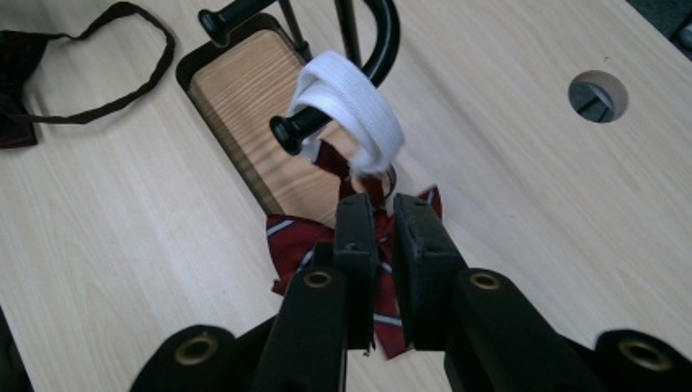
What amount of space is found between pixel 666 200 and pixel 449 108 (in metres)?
0.185

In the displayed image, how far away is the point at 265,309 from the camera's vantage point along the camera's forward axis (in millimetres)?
281

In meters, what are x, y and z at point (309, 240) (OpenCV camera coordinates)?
(-0.025, 0.031, 0.241)

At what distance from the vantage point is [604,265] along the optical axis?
0.893ft

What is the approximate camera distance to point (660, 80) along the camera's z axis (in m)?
0.302

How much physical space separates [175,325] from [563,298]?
0.997 ft

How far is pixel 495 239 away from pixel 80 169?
36.3 centimetres

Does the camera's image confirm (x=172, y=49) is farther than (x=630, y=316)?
Yes

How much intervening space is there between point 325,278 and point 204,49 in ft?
0.991

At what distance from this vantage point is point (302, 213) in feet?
0.942

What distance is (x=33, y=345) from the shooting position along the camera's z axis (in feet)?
0.934

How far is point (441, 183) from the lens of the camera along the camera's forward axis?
0.294 metres

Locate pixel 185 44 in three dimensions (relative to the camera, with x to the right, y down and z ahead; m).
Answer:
(-0.153, -0.144, 0.336)

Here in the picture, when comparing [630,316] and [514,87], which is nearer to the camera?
[630,316]

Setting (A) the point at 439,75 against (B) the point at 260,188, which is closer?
(B) the point at 260,188

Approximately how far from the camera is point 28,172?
319 millimetres

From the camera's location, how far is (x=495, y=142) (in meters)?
0.299
